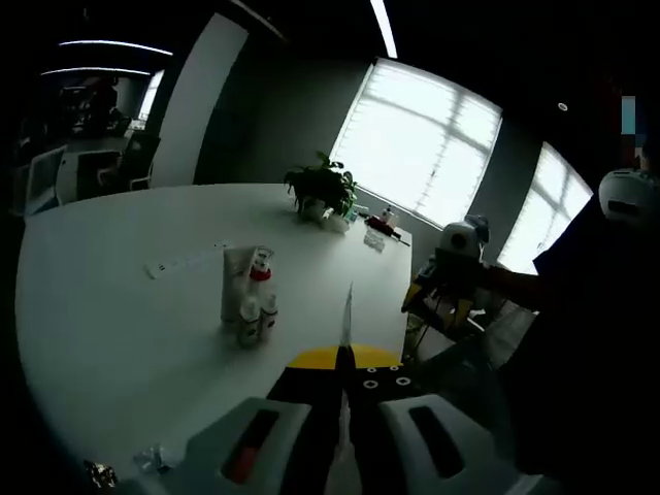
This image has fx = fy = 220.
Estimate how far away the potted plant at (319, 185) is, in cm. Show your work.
True size ≈ 32.1 cm
Edges: (306, 167), (340, 216)
Size in the image = √((340 - 306)² + (216 - 167)²) = 60 px
Depth = focal length × true size / size in the image = 220 × 32.1 / 60 = 117.7 cm
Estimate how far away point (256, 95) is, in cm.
253.4
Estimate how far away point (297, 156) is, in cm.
261.7
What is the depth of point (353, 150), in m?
2.470
